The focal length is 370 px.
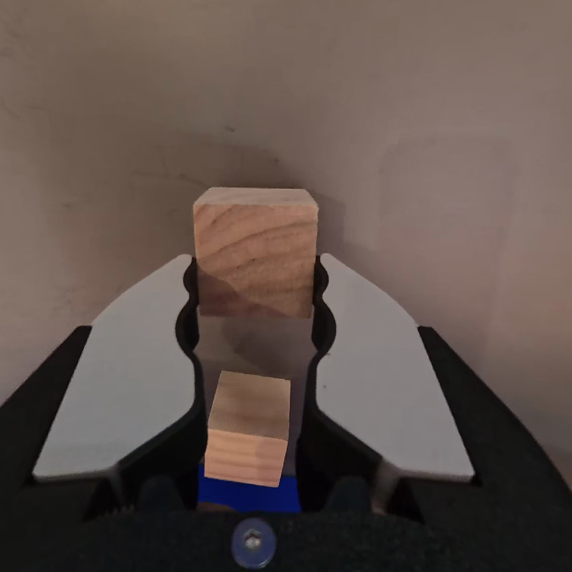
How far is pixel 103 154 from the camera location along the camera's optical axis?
0.14 metres

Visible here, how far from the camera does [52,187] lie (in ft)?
0.50

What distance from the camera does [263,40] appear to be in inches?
4.92

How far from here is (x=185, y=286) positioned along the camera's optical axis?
106 mm

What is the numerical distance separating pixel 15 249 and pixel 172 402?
14.9cm

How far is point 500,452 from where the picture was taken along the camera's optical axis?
6.7cm

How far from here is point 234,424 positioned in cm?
17.2

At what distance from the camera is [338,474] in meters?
0.07

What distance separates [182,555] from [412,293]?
5.84 inches

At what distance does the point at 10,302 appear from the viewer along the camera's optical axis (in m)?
0.18

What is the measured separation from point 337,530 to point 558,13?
0.514 ft

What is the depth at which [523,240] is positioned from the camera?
0.16 meters

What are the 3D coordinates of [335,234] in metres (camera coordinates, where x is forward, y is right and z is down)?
(0.160, 0.020, -0.021)

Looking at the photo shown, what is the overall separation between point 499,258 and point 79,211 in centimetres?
18.3

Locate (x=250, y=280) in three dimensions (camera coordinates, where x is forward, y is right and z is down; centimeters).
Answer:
(12.2, -1.3, -0.2)

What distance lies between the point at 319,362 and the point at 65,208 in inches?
5.45

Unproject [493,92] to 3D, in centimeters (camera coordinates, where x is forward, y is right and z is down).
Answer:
(13.2, 7.0, -6.6)
